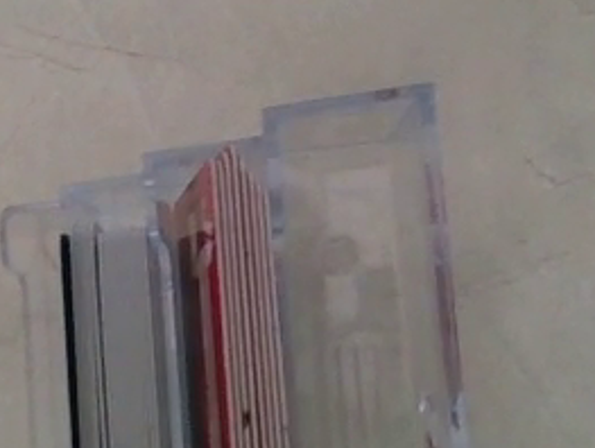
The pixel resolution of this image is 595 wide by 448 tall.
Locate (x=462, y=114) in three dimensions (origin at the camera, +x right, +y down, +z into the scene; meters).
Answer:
(0.038, -0.026, 0.215)

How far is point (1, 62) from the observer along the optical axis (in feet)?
0.77

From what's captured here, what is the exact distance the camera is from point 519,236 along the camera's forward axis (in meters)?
0.21

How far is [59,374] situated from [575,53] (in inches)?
5.82

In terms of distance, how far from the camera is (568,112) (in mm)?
211

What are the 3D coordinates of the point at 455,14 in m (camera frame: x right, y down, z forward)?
(0.037, -0.050, 0.217)

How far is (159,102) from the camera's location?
226mm

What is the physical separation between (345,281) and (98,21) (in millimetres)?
94

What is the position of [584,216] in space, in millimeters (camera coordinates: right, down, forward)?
(64, -2, 209)

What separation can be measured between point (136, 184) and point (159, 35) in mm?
39

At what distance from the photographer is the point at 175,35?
0.23 metres

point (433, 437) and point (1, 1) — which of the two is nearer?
point (433, 437)

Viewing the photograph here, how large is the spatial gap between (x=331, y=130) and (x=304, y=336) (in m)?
0.05

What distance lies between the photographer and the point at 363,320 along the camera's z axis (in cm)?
21.5

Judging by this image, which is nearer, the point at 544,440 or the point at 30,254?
the point at 544,440

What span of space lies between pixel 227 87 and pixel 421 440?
97 mm

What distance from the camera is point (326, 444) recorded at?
0.21 meters

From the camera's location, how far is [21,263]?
0.23m

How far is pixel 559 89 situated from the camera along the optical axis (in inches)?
8.35
